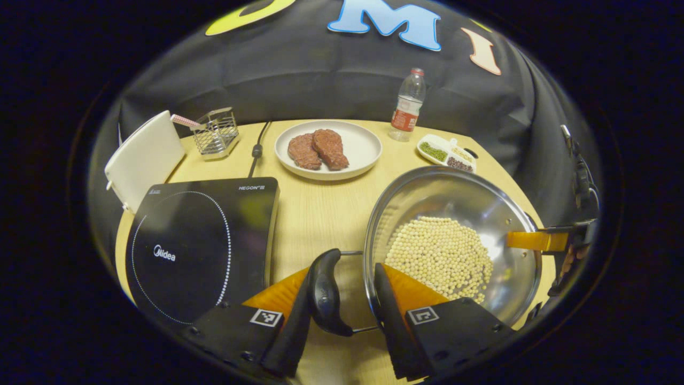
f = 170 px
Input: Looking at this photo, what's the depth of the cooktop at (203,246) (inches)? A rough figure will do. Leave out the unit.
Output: 5
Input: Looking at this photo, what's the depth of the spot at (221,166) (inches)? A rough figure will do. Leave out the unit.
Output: 12
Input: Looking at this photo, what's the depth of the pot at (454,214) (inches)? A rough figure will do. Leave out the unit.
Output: 9
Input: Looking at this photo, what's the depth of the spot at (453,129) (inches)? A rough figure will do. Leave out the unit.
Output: 20
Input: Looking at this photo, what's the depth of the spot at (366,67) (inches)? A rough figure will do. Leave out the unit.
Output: 14
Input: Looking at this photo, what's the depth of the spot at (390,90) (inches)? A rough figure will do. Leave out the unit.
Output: 16
